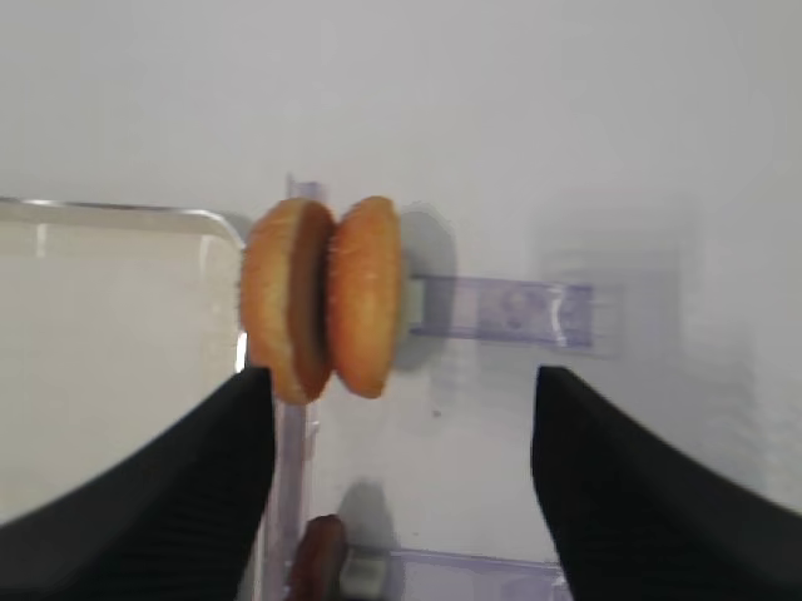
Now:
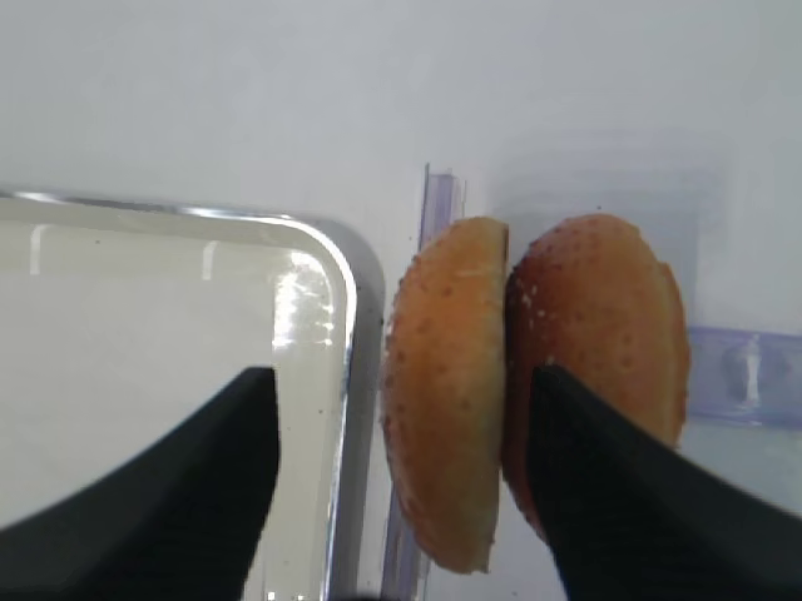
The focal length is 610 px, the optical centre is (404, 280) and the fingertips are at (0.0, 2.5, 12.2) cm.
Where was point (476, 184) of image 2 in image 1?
[333, 189]
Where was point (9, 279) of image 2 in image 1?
[12, 261]
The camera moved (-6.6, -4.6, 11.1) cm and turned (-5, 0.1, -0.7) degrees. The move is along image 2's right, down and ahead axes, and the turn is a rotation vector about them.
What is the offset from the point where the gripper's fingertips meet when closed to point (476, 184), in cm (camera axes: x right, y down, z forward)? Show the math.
Match in image 1: (333, 189)
Lens distortion: small
Without the rotation = (333, 189) rotated by (5, -0.1, 0.7) degrees = (332, 133)
Shift in x = 332 - 476 = -144 px
Pixels from centre = 332 - 404 = -72 px
Depth = (focal length · move right - pixels from centre · move ahead) / shift = (610 · (-6.6) - (-72) · 11.1) / (-144) = (-4026 - (-799.2)) / (-144) = -3226.8 / (-144) = 22.4 cm
Right of the camera = (x - centre x) · depth / focal length = (476 - 404) · 22.4 / 610 = 2.6 cm
Down from the camera = (y - centre y) · depth / focal length = (184 - 280) · 22.4 / 610 = -3.5 cm
From the fingertips = (right, down, depth) - fingertips = (2.6, -3.5, 22.4) - (0.0, 2.5, 12.2) = (2.6, -6.0, 10.2) cm
Between the fingers? no
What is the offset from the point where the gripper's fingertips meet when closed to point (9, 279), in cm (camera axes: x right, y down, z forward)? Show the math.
Match in image 1: (12, 261)
Lens distortion: small
Without the rotation = (12, 261) rotated by (5, -0.1, 0.7) degrees = (8, 203)
Shift in y = 203 - 279 = -76 px
Pixels from centre = 203 - 280 = -77 px
Depth = (focal length · move down - pixels from centre · move ahead) / shift = (610 · (-4.6) - (-77) · 11.1) / (-76) = (-2806 - (-854.7)) / (-76) = -1951.3 / (-76) = 25.7 cm
Right of the camera ≈ -16.4 cm
Down from the camera ≈ 0.0 cm
From the fingertips = (right, down, depth) - fingertips = (-16.4, 0.0, 25.7) - (0.0, 2.5, 12.2) = (-16.4, -2.5, 13.5) cm
Between the fingers? no
